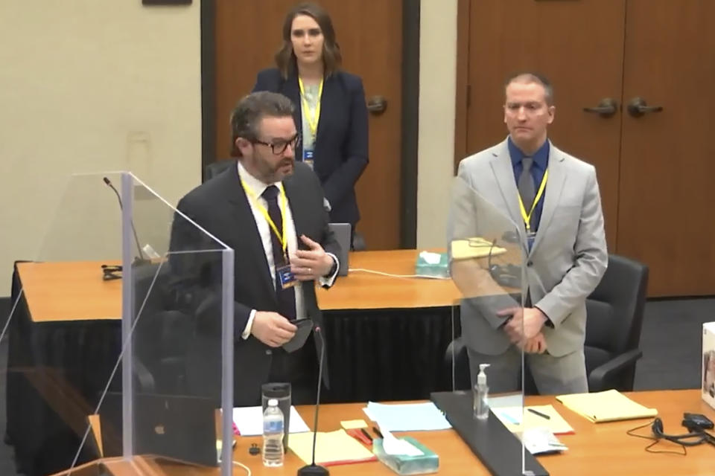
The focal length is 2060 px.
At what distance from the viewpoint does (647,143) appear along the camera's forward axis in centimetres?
1213

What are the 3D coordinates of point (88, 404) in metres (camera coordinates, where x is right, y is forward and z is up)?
(-0.70, 5.33, -0.43)

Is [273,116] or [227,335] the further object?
[273,116]

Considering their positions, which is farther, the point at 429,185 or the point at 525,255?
the point at 429,185

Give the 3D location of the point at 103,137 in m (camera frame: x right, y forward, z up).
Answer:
(-1.36, 11.09, 0.54)

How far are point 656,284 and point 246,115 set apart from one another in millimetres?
7422

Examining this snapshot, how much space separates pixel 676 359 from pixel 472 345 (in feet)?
17.7

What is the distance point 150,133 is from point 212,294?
768cm

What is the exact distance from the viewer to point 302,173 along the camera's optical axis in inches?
236

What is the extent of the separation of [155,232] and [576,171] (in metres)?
2.40

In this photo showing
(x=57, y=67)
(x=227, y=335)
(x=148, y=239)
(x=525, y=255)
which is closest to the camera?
(x=227, y=335)

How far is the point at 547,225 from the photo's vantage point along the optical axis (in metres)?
6.11

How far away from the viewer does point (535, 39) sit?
11708 millimetres

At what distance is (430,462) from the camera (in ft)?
15.9

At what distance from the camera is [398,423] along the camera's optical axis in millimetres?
5435

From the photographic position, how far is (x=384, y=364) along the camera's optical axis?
25.6 ft

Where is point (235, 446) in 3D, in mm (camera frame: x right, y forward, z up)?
(-300, 5071, -514)

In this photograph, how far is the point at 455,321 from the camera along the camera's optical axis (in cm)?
569

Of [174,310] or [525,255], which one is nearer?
[174,310]

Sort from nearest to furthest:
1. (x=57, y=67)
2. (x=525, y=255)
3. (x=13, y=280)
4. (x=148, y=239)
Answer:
(x=148, y=239), (x=525, y=255), (x=13, y=280), (x=57, y=67)

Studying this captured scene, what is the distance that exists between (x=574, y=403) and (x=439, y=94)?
611 centimetres

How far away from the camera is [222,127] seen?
1140cm

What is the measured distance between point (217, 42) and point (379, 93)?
1011mm
